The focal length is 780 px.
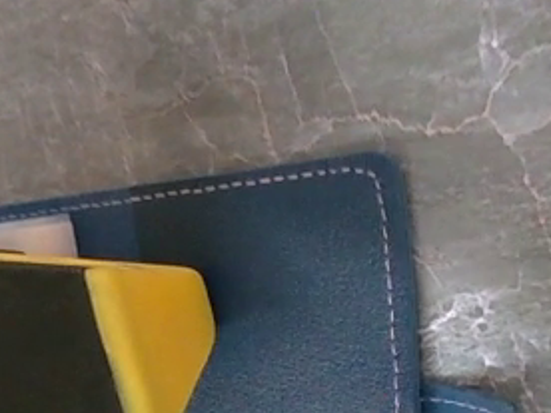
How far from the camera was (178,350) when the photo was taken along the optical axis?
0.137m

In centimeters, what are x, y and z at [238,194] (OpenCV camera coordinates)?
(-0.7, -0.2, 15.4)

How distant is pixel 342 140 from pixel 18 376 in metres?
0.069

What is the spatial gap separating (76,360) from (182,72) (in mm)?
66

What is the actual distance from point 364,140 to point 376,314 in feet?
0.103

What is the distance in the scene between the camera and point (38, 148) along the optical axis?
179 mm

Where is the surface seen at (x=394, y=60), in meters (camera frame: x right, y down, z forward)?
(0.020, -0.024, 0.137)

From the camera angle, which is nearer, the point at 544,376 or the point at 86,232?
the point at 544,376

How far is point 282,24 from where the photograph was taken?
0.147m

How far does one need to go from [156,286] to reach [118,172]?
0.142ft

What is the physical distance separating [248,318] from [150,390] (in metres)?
0.037

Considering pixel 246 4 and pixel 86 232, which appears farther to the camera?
pixel 86 232

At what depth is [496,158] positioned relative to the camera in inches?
5.14

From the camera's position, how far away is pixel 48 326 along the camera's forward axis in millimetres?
113

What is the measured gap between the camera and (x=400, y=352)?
141 mm

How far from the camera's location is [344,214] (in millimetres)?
144

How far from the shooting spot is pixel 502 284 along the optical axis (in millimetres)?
132

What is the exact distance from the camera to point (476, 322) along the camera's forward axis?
134 mm

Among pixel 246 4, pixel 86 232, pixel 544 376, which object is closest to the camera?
pixel 544 376

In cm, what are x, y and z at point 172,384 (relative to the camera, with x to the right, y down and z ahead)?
(-1.8, 3.1, 13.1)

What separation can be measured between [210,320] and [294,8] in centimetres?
6.2

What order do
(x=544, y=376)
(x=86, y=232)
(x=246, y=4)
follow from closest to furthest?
(x=544, y=376), (x=246, y=4), (x=86, y=232)
